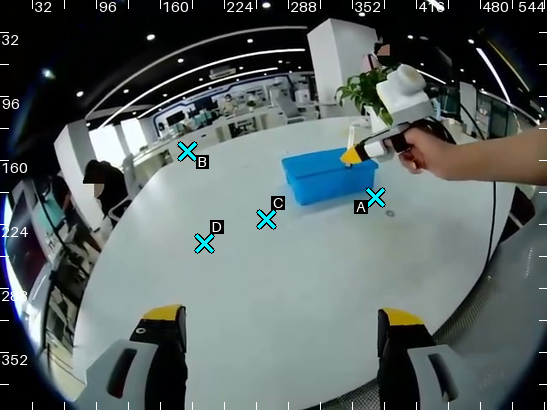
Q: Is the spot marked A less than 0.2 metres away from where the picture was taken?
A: no
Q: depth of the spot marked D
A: 0.290 metres
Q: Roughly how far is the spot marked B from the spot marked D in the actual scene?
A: 2.436 metres
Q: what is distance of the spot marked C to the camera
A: 0.310 metres
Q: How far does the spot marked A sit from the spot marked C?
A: 0.206 metres
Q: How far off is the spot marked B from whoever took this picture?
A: 2.144 metres
